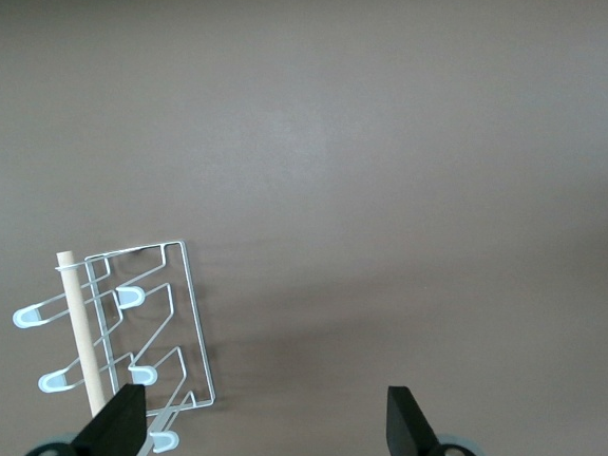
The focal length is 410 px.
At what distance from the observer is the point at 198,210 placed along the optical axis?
1.727 ft

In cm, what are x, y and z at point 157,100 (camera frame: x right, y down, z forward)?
(-18.5, -16.1, 51.6)

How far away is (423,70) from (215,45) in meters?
0.26

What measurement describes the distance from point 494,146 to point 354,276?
0.24 meters

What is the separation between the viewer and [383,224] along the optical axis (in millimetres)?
533

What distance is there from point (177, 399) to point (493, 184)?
507 mm

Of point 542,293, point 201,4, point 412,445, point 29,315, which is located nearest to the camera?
point 412,445

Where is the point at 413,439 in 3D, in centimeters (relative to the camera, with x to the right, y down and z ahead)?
(3.1, 5.9, 11.3)

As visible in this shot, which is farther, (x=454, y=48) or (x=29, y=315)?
(x=454, y=48)

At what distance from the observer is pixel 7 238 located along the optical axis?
524mm

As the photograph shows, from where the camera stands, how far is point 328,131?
1.717 feet

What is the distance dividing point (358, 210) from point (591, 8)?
381 millimetres

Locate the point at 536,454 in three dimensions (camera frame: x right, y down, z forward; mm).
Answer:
(322, 313, 560)

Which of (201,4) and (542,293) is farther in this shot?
(542,293)

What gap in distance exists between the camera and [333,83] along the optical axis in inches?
20.45

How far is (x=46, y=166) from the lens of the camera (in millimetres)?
518

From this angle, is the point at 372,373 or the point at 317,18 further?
the point at 372,373

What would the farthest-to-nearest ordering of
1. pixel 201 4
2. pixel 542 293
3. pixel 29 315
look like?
pixel 542 293, pixel 201 4, pixel 29 315

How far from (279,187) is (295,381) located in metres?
0.26

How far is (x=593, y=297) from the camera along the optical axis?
1.794 ft

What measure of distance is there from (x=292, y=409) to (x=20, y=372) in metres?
0.37

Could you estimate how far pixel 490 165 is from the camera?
0.53 m

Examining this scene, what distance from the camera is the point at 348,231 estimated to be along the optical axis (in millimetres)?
533
